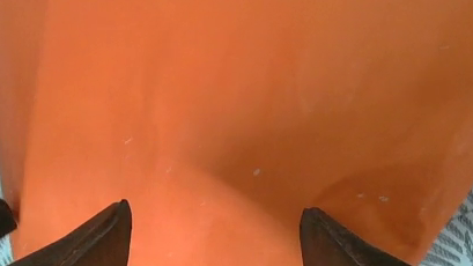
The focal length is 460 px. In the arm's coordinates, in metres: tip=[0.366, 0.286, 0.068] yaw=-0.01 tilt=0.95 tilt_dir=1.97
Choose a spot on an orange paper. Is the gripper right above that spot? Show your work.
Orange paper: pixel (229, 56)
Going straight down, the gripper lands at: (267, 202)
Gap right in the picture ≈ -0.016 m
Gap up in the picture ≈ 0.060 m
Picture right, in the arm's axes = (cos(yaw), sin(yaw)) = (cos(-0.01), sin(-0.01)) = (1.000, -0.010)
Picture up, in the arm's axes = (-sin(yaw), cos(yaw)) = (0.010, 1.000)
Move = gap right * picture right + gap up * picture up = -0.016 * (1.000, -0.010) + 0.060 * (0.010, 1.000) = (-0.015, 0.060) m
Goal = tip + move = (0.366, 0.286) + (-0.015, 0.060) = (0.351, 0.346) m
Distance to move = sqrt((-0.015)^2 + 0.060^2) = 0.062 m
Lined up (within 0.02 m)? 0.062 >= 0.02, so no
